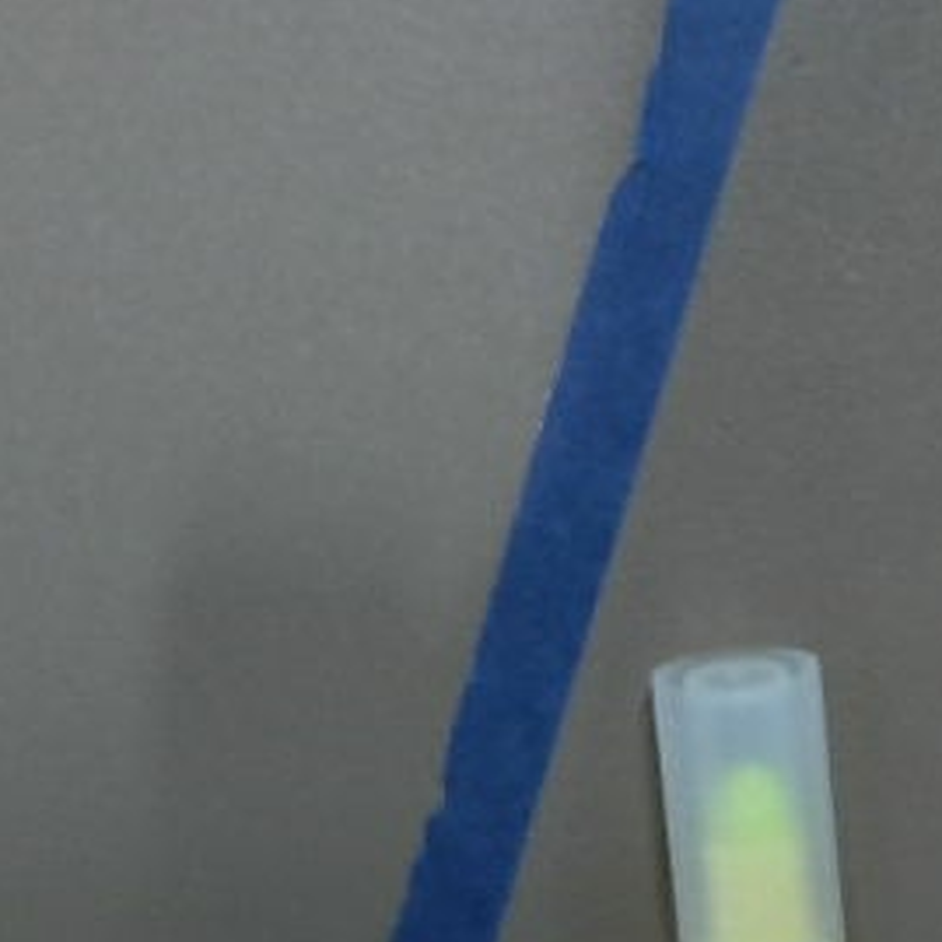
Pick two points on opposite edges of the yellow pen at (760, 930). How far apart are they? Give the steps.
Real size: about 1.5 cm
Opposite edges: (676, 938), (837, 923)
Size in the image = sqrt((837 - 676)^2 + (938 - 923)^2) = 162 px
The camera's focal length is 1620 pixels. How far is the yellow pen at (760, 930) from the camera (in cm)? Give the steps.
Distance = focal length * real size / size in the image = 1620 * 1.5 / 162 = 15.0 cm
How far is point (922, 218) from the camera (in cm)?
15.4
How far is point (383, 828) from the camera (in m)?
0.159
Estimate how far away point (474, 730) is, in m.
0.158
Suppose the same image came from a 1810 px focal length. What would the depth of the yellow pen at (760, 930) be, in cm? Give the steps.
Distance = focal length * real size / size in the image = 1810 * 1.5 / 162 = 16.8 cm
